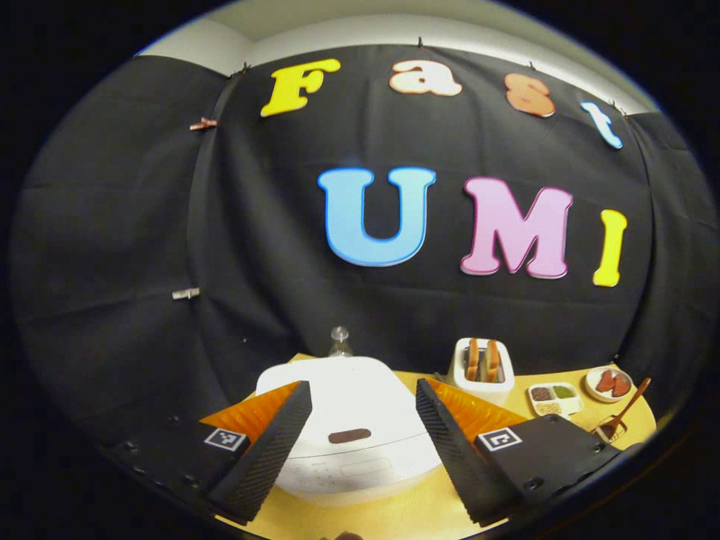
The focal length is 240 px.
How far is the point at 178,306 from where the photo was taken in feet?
2.181

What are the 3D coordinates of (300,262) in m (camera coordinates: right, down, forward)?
(-0.178, -0.027, 0.698)

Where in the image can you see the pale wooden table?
(418, 514)

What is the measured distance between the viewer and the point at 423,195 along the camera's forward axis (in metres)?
0.594

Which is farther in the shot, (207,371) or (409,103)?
(207,371)

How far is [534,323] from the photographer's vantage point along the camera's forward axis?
1.807ft

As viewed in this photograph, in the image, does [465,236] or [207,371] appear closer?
[465,236]

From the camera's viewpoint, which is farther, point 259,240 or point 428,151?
point 259,240

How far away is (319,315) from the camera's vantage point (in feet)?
2.290

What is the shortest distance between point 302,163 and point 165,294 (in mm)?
674

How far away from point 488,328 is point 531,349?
0.594 ft

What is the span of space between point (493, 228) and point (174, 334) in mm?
1082

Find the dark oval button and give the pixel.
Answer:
[349,435]

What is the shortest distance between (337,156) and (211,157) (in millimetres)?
511

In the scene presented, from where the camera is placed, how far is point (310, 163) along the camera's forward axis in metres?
0.658

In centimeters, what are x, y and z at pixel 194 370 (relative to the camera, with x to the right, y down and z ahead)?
(-63.6, 43.0, 68.2)

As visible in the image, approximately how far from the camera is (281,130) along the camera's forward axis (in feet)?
2.148

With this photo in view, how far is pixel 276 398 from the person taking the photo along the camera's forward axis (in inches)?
4.56

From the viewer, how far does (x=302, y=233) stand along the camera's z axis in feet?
2.297
